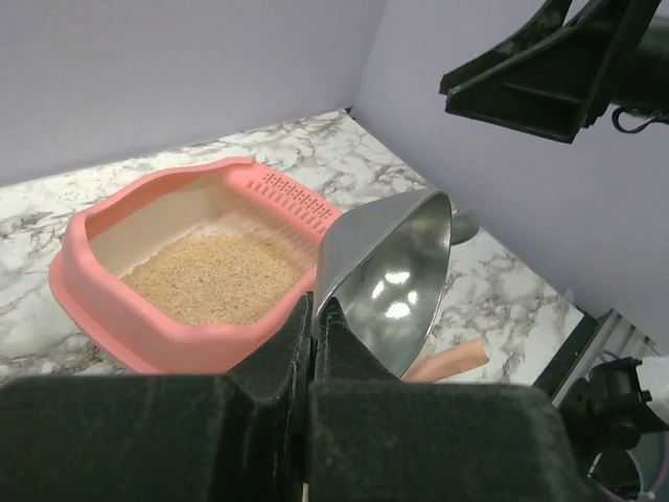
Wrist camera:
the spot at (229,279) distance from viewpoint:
57.9 centimetres
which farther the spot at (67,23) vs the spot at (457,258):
The spot at (457,258)
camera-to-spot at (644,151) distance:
65.8 centimetres
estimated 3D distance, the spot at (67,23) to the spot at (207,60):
21.2 centimetres
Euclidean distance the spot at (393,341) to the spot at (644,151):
69.8 centimetres
